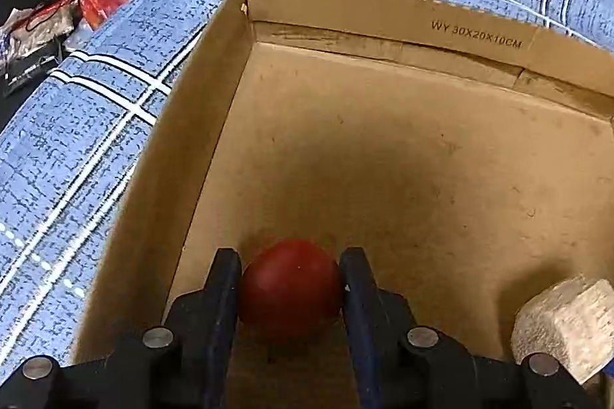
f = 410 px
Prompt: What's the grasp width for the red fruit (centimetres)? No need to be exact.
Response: 3 cm

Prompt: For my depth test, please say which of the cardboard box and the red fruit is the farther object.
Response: The cardboard box

